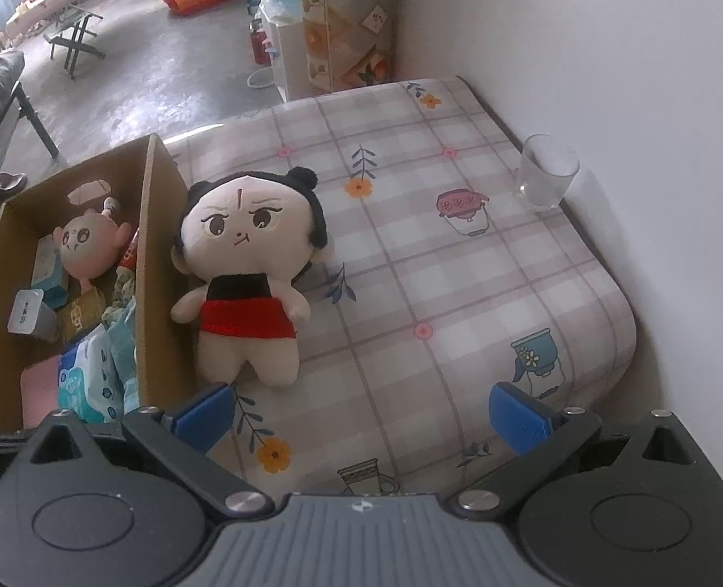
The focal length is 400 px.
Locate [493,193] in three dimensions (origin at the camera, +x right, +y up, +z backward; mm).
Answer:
(170, 129, -486)

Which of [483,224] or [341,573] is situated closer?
[341,573]

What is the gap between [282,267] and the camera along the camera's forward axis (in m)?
0.357

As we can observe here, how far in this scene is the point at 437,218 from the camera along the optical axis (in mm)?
468

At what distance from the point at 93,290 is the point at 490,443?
49.2 cm

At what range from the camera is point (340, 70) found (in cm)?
78.8

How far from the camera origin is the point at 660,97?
0.278 meters

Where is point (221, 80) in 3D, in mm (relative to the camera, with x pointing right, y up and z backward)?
(-532, 802, -1295)

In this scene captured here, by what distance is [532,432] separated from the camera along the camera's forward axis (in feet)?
0.345

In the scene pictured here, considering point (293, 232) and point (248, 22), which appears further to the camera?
point (248, 22)

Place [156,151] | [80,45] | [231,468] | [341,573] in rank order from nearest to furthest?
[341,573] < [231,468] < [156,151] < [80,45]

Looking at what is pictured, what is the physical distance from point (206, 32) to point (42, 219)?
1580 millimetres

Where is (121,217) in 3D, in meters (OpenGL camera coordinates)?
(-0.337, 0.107, -0.484)

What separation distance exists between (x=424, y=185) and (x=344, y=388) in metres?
0.274

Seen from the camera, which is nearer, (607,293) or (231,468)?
(231,468)

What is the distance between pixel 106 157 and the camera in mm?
415

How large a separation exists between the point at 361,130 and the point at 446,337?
12.70 inches

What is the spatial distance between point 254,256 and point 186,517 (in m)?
0.307

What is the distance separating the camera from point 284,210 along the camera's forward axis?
1.179ft

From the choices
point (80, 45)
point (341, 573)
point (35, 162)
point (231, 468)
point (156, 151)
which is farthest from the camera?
point (80, 45)

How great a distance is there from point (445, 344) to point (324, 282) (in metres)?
0.143

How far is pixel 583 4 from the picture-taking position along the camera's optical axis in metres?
0.311

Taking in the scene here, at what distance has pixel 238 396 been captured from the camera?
37.5 centimetres
